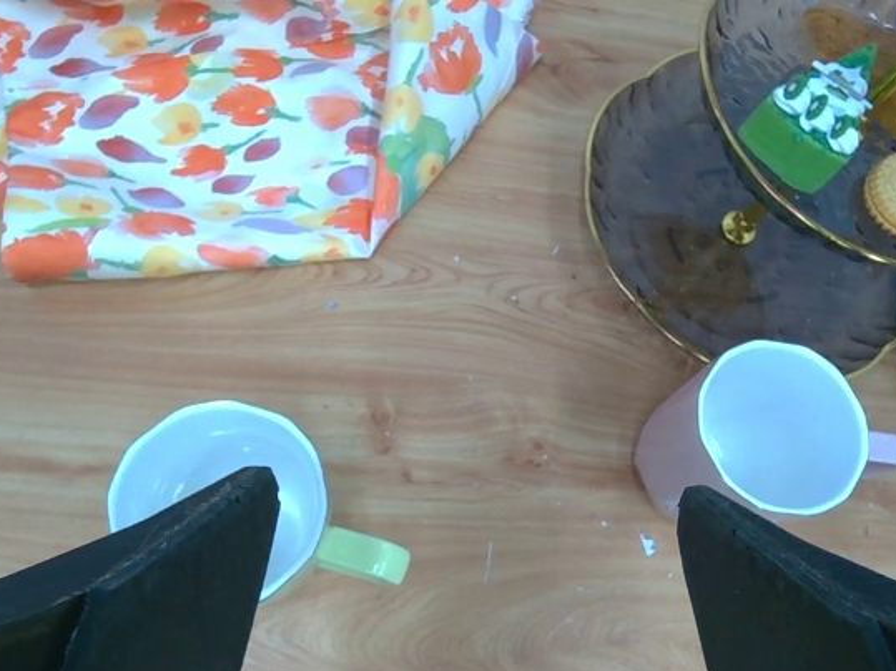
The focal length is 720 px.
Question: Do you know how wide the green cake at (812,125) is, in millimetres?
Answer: 43

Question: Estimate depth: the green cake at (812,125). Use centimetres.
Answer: 32

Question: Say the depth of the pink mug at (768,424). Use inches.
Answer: 14

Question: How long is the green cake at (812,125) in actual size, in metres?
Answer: 0.08

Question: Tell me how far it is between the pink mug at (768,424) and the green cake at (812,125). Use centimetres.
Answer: 14

